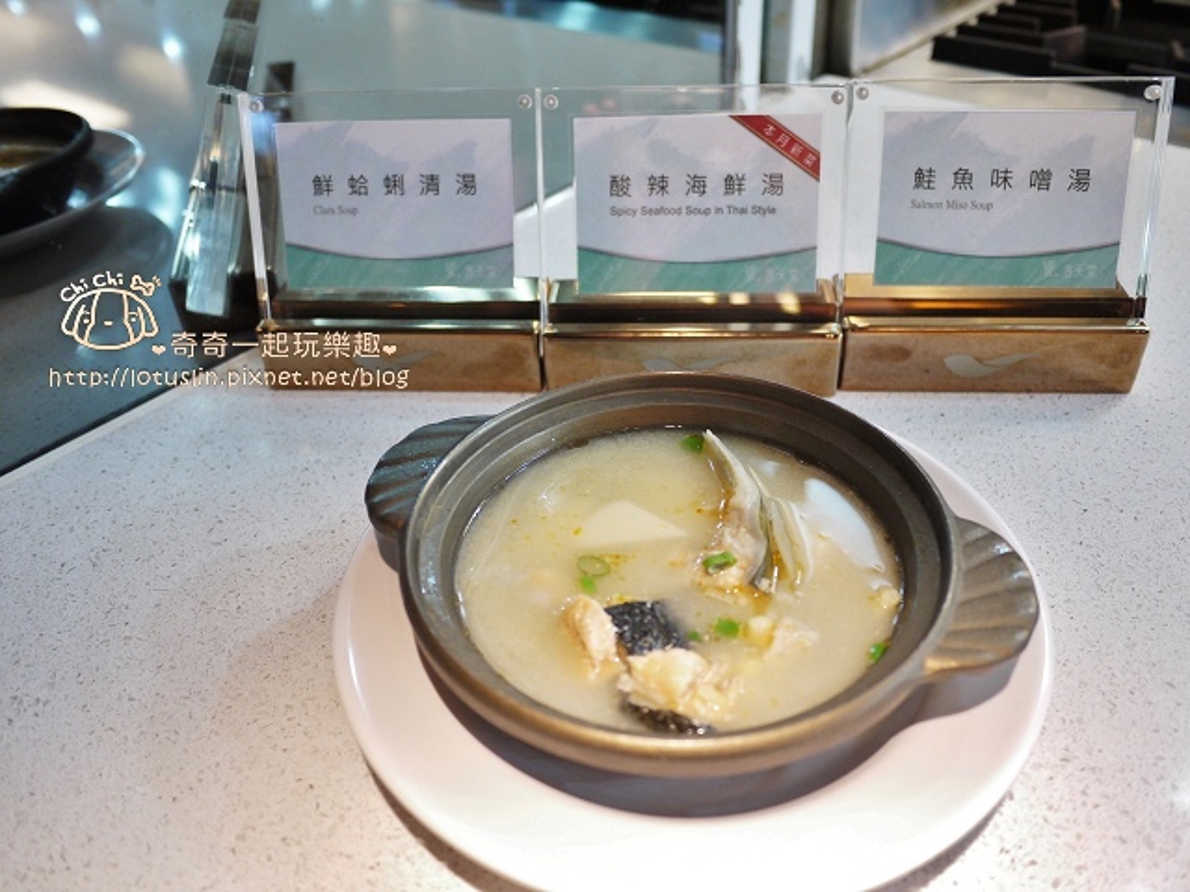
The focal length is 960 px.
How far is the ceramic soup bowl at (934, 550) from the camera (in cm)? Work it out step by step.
Edges: (396, 575), (1030, 575)
Actual span ≈ 19.2 cm
Apparent span = 1030 − 396 = 634 px
Distance = focal length × actual span / apparent span = 960 × 19.2 / 634 = 29.1 cm
